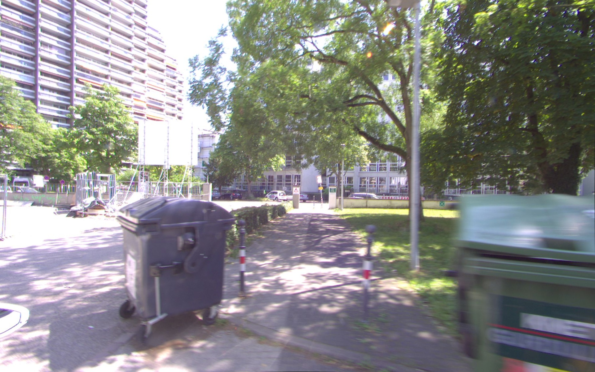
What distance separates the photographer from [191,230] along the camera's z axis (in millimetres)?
3145

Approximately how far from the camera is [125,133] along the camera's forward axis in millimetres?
28971

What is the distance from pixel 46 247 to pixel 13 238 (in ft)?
9.04

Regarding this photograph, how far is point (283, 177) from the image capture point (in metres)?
54.3

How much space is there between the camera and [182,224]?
3.12m

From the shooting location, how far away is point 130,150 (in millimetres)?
30667

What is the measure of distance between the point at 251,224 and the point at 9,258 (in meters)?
5.80

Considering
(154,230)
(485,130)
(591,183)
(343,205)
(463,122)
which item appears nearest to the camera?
(154,230)

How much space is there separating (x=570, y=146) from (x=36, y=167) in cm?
7560

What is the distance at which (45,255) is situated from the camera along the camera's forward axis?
7172 mm

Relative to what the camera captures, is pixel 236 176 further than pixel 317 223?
Yes

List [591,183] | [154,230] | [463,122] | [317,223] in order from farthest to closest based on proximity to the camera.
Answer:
[591,183], [463,122], [317,223], [154,230]

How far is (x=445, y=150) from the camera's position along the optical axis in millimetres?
14257

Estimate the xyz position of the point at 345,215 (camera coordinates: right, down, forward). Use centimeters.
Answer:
(272, 129, 1719)

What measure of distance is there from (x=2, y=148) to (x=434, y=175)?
39.7 m

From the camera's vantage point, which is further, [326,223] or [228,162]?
[228,162]

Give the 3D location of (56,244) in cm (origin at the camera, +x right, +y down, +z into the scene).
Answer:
(-691, 145, 870)

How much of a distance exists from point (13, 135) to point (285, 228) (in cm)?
3421

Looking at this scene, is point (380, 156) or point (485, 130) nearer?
point (485, 130)

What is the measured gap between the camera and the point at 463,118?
55.0 feet

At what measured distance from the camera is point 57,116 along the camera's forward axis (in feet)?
212

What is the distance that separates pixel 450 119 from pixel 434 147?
6.18ft

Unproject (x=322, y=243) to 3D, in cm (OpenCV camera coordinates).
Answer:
(63, 130, 790)
